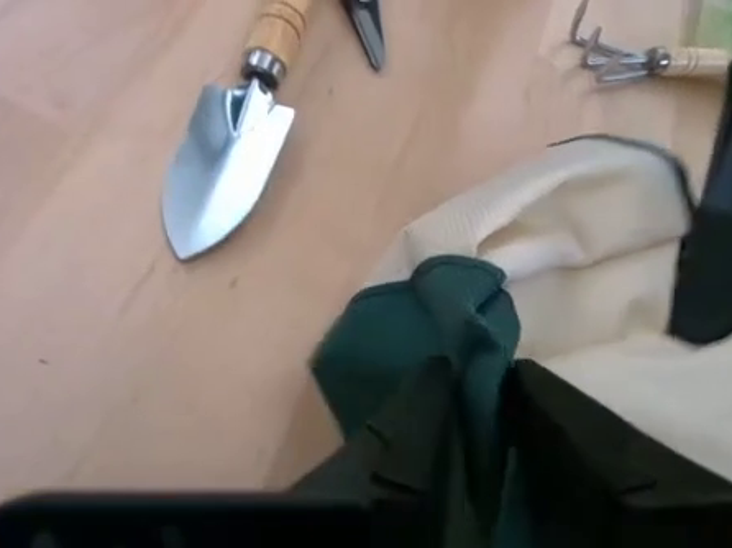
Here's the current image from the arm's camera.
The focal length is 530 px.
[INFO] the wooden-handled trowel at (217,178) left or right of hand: left
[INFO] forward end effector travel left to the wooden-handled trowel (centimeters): 8.6
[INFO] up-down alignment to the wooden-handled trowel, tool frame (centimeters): up: 3.0
